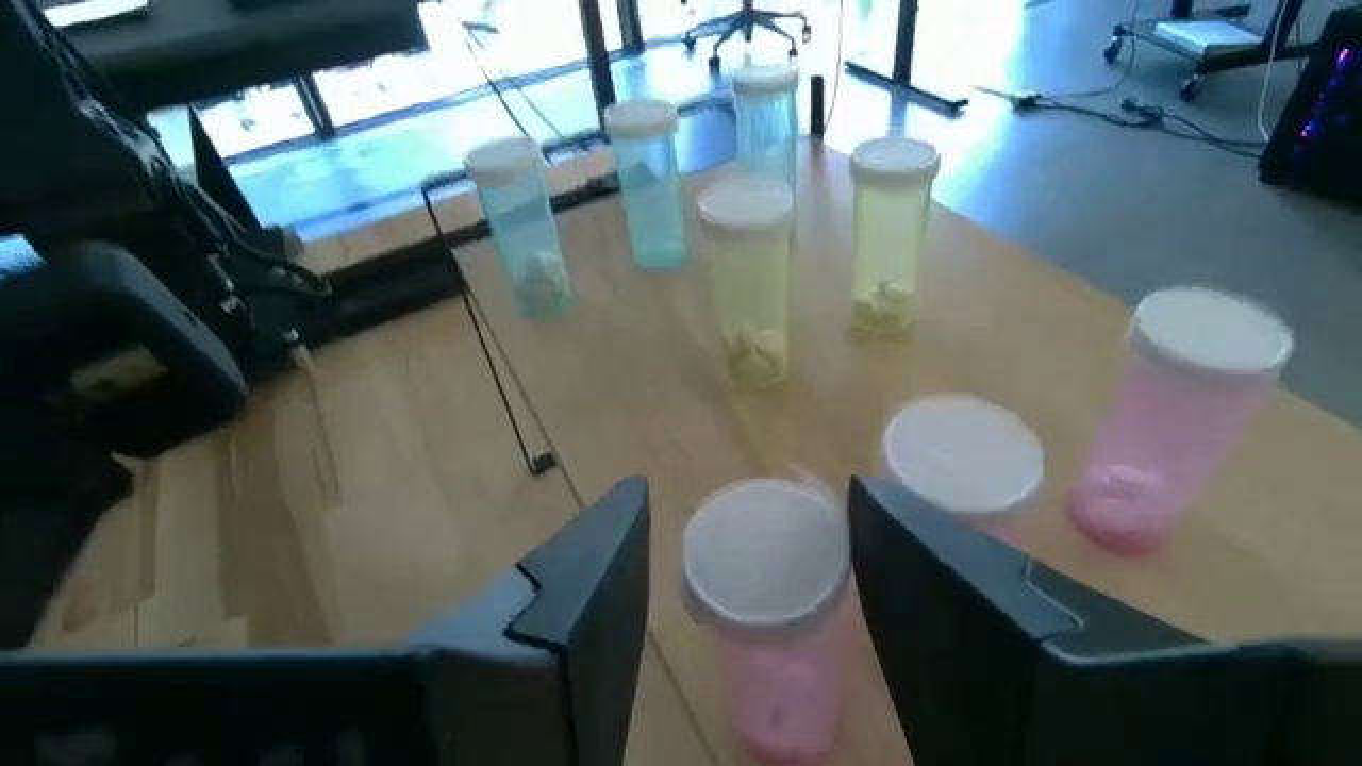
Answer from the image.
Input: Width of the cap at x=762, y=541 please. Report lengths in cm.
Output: About 2.5cm across.
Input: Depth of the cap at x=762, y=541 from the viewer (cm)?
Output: Maybe 10.7cm.
